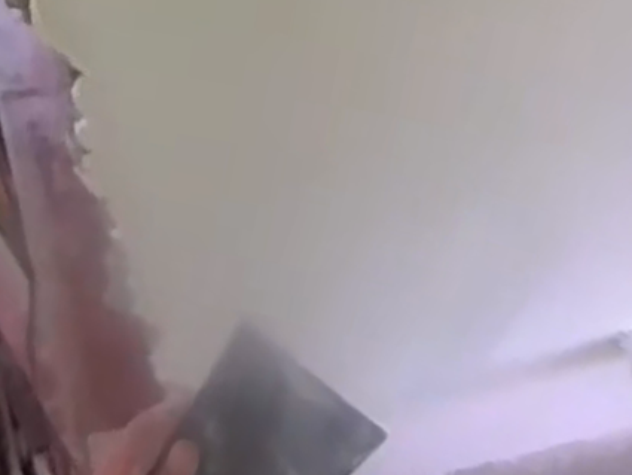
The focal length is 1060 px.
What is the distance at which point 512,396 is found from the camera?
6.749 ft

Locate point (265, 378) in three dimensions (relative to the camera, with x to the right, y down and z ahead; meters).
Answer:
(-0.025, 0.071, 0.527)

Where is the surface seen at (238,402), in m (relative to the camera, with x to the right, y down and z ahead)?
(-0.038, 0.082, 0.524)

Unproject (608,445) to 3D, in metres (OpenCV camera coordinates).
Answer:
(0.571, 0.407, 2.062)

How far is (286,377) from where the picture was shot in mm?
529

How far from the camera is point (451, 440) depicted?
2.043m

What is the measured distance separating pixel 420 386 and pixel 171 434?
156.0cm

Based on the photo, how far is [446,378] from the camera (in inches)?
80.06

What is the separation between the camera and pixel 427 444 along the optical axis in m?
2.035

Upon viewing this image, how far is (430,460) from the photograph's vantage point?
2036 mm

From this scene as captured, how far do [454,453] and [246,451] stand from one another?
5.193 ft

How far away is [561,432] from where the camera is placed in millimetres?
2066

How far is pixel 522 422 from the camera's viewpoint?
6.749 ft

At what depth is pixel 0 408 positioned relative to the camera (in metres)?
2.346
